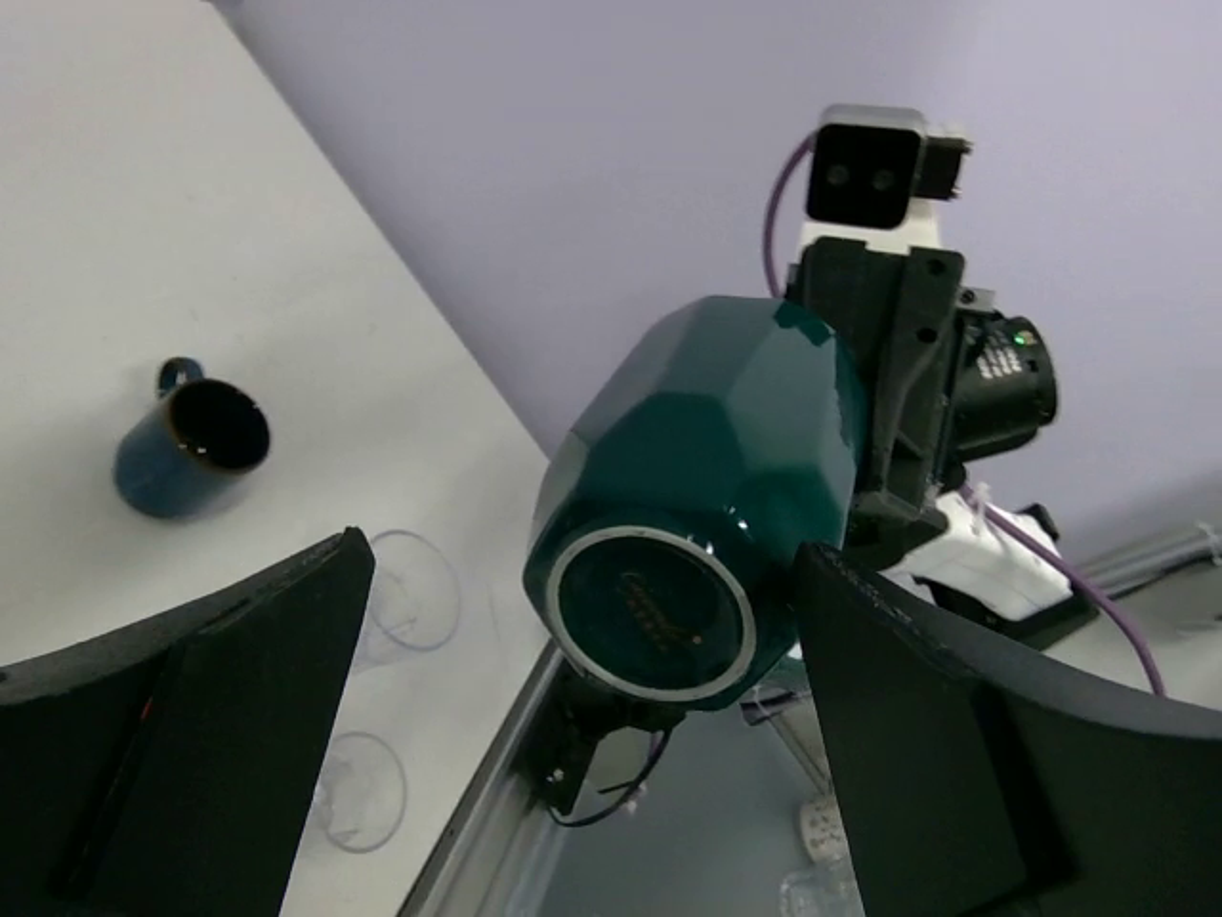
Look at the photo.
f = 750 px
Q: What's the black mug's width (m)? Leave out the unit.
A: 0.062
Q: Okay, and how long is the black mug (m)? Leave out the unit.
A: 0.091
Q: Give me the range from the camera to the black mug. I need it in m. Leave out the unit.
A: 0.430
